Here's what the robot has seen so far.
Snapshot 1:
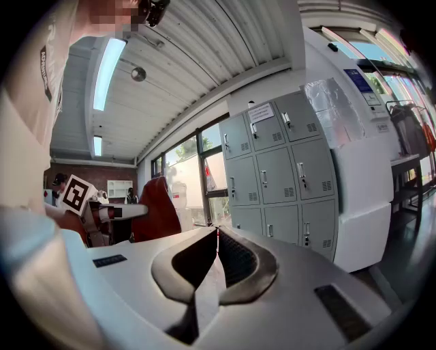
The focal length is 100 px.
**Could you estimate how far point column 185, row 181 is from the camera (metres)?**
2.45 metres

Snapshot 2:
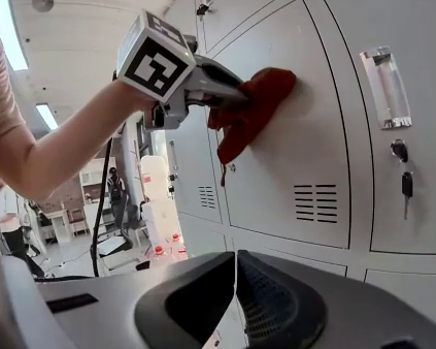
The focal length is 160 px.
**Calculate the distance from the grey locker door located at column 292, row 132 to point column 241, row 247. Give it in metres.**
0.28 metres

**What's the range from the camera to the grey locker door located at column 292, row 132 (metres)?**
0.22 metres

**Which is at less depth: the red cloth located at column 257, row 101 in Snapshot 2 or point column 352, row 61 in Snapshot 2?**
point column 352, row 61 in Snapshot 2

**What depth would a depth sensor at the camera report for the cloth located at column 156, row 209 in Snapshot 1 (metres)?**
0.19 metres

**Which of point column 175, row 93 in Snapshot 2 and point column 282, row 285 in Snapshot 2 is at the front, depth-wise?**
point column 282, row 285 in Snapshot 2

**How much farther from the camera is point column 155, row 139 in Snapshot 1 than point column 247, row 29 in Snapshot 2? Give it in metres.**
2.34 metres

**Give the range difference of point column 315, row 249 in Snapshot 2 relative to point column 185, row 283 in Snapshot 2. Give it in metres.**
0.14 metres

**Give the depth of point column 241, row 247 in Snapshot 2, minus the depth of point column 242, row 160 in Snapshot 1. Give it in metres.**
-0.56 metres

